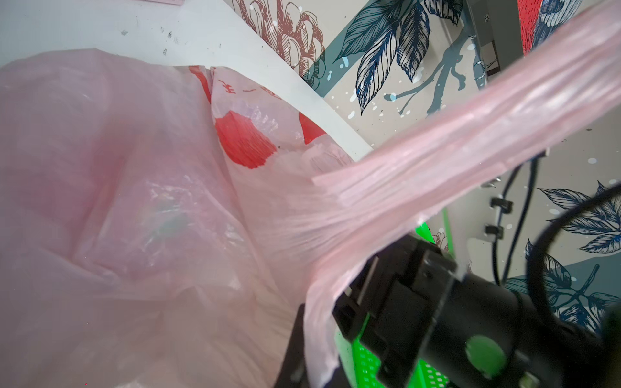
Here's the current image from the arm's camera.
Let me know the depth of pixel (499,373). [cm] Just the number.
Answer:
10.1
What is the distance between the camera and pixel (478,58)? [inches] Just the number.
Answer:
23.8
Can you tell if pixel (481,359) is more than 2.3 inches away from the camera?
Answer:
Yes.
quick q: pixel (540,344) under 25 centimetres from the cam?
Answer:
Yes.
